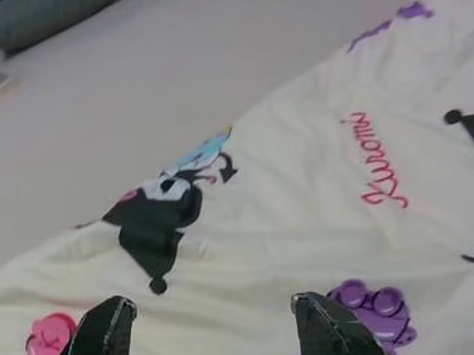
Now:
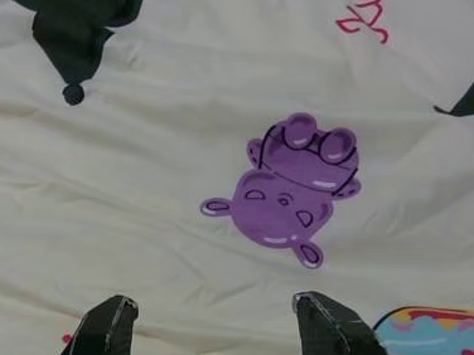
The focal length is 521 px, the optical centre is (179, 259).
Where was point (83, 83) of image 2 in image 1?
[165, 276]
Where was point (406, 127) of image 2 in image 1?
[443, 278]
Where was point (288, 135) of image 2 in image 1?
[343, 298]
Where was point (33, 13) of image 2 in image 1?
[118, 227]
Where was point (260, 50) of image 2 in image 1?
[305, 229]
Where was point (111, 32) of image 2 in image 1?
[182, 233]
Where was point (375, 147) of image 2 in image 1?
[420, 299]
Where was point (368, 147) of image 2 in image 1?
[415, 300]
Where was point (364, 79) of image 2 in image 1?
[397, 240]
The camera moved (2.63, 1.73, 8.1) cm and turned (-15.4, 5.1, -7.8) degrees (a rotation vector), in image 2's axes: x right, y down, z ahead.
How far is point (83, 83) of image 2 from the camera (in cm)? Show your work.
Same point in image 1: (165, 276)
Lens distortion: small
Without the rotation = (165, 276) rotated by (15.4, -5.1, 7.8) degrees = (125, 128)
Shift in y = 128 - 83 = 45 px
Pixels from centre = 128 - 259 = -131 px
Depth = (focal length × move down - pixels from centre × move ahead) / shift = (521 × 1.73 - (-131) × 8.1) / 45 = (901.33 - (-1061.1)) / 45 = 1962.43 / 45 = 43.6 cm
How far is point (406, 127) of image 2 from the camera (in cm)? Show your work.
Same point in image 1: (443, 278)
Lens distortion: small
Without the rotation = (443, 278) rotated by (15.4, -5.1, 7.8) degrees = (396, 171)
Shift in y = 171 - 127 = 44 px
Pixels from centre = 171 - 259 = -88 px
Depth = (focal length × move down - pixels from centre × move ahead) / shift = (521 × 1.73 - (-88) × 8.1) / 44 = (901.33 - (-712.8)) / 44 = 1614.13 / 44 = 36.7 cm
